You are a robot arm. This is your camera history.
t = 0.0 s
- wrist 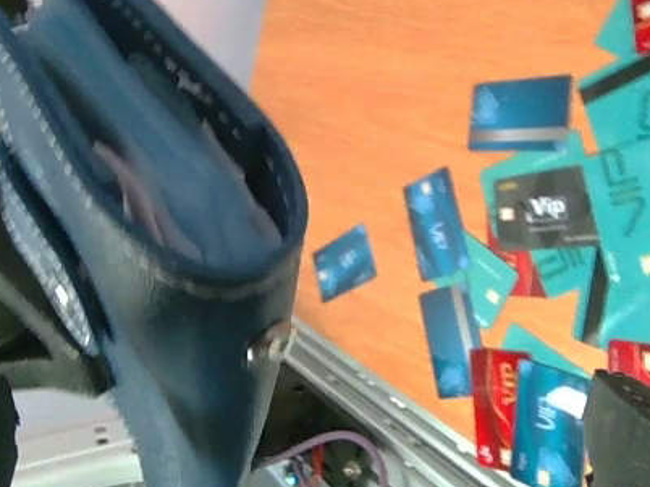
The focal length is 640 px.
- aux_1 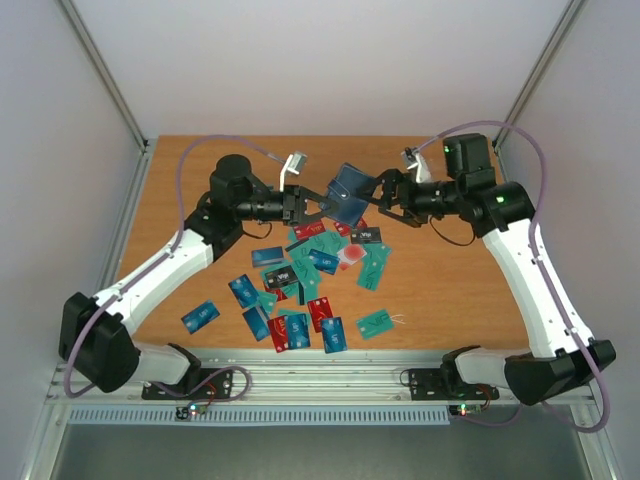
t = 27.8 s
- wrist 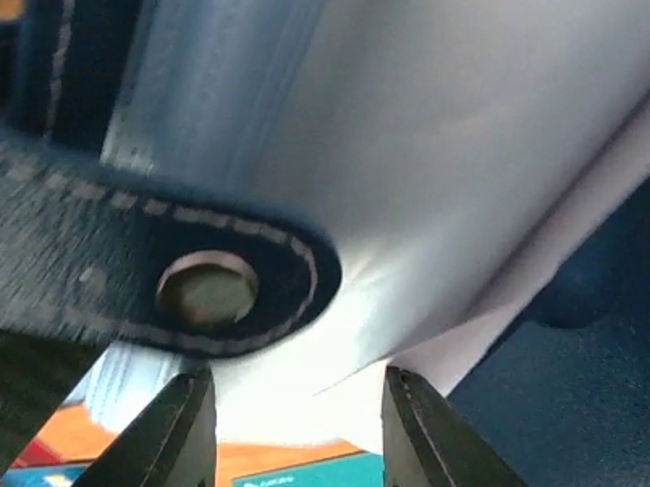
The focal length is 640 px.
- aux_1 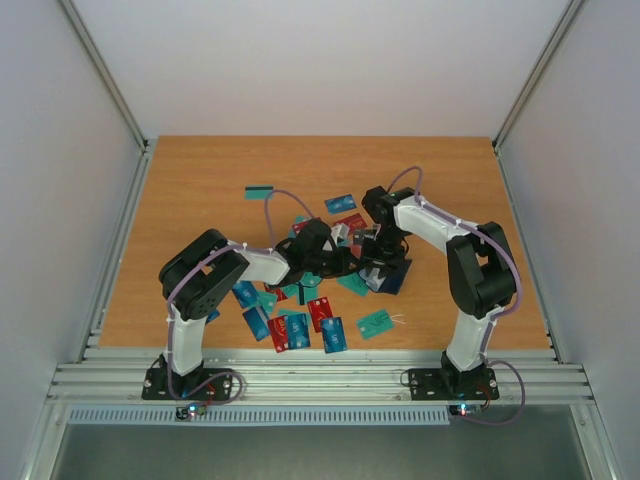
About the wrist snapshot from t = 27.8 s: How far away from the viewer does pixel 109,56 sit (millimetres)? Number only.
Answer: 60
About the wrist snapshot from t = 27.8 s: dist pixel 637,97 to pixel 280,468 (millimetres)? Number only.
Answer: 151
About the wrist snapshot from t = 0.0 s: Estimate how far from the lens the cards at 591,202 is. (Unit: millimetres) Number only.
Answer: 424
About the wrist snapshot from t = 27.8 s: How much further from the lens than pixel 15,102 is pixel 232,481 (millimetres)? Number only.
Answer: 147
